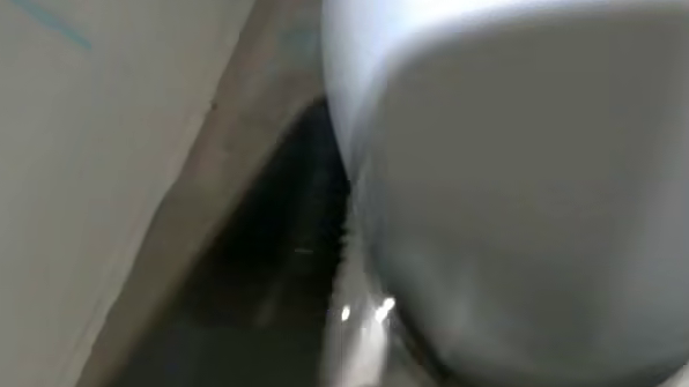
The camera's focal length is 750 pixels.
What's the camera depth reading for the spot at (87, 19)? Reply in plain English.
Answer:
The spot at (87, 19) lies at roughly 0.215 m from the camera.
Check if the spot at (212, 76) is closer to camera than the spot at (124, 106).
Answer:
no
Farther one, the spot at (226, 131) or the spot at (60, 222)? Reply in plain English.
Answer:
Of the spot at (226, 131) and the spot at (60, 222), the more distant from the viewpoint is the spot at (226, 131).
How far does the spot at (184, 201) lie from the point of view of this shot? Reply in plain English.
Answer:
Measured from the camera, the spot at (184, 201) is 0.277 m away.
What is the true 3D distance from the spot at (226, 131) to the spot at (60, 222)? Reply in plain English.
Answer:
The distance from the spot at (226, 131) to the spot at (60, 222) is 0.067 m.
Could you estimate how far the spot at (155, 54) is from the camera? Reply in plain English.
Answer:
From the viewpoint of this photo, the spot at (155, 54) is 0.252 m away.
